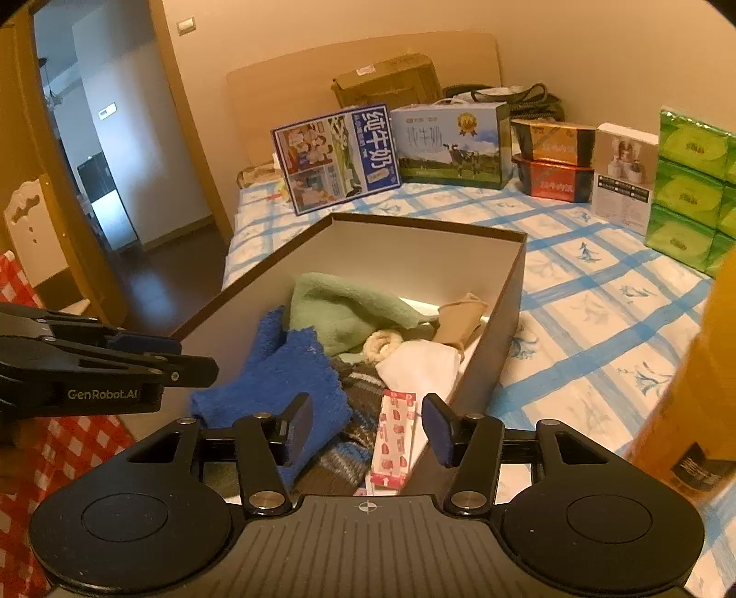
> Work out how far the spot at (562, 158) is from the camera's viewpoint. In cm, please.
58.4
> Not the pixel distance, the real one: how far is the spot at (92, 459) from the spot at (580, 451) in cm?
72.3
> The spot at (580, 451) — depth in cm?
7.1
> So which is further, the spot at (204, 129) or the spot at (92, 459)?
spot at (204, 129)
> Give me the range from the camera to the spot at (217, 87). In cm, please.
118.9
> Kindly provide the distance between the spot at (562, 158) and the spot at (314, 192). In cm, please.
57.5
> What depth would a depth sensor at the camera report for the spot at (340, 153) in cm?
75.5
